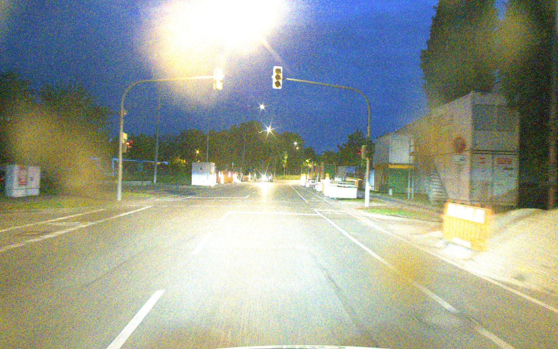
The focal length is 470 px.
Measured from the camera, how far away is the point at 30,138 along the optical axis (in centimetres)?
2465

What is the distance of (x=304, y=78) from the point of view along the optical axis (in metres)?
23.8

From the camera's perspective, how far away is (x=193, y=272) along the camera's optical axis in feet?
22.6

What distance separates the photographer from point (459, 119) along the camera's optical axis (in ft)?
82.1

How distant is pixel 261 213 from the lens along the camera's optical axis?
1651 centimetres

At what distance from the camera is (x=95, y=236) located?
10.7 m

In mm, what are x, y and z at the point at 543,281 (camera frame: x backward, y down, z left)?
(-7050, 1578, -3902)

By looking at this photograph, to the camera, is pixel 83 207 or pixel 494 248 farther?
pixel 83 207

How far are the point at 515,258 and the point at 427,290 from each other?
8.24ft

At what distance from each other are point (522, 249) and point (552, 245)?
47cm

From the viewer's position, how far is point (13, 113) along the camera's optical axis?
898 inches

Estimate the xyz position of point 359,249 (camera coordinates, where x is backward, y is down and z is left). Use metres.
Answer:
(-9.39, 1.49, -1.52)

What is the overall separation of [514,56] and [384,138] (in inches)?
947

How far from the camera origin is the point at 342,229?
41.4 ft

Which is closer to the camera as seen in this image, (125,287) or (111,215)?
(125,287)

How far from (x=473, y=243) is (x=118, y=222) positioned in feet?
30.7

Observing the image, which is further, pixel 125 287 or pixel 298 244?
pixel 298 244

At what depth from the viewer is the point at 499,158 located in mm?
23547

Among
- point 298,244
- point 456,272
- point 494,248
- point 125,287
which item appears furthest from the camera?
point 298,244

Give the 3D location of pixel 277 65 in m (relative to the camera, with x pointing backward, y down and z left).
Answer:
(-23.48, -5.07, 0.33)

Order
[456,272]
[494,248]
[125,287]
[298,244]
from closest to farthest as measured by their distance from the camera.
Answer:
[125,287], [456,272], [494,248], [298,244]

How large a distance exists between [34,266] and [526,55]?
2287cm

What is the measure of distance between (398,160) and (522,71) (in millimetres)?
22453
